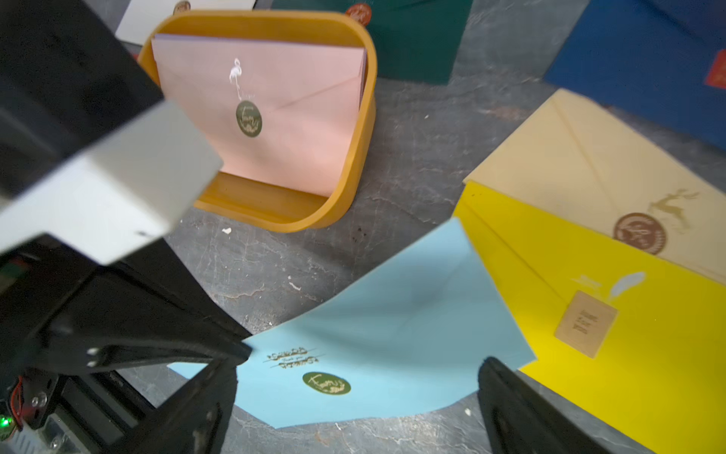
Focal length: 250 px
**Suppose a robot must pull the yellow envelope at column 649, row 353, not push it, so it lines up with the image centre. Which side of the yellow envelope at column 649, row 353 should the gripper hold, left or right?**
left

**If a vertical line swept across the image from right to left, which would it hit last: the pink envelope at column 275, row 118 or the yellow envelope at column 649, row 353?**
the pink envelope

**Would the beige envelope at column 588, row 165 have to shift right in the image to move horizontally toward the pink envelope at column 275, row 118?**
no

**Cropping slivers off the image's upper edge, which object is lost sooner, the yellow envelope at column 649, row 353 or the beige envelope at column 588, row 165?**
the beige envelope

